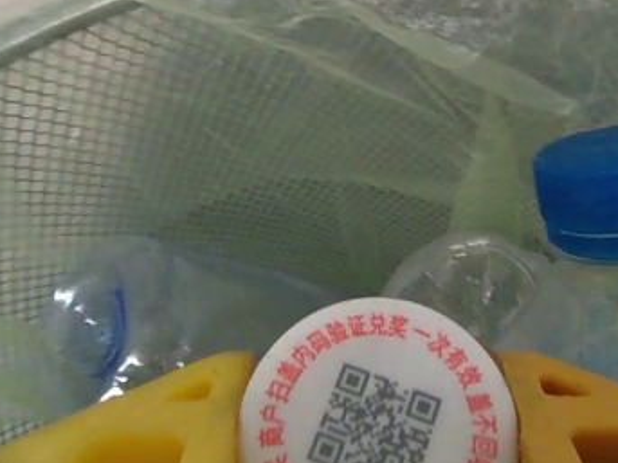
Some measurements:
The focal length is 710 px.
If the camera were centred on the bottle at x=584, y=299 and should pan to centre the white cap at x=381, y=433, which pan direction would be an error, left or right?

right

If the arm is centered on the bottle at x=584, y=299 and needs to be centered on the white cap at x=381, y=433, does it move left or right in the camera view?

left

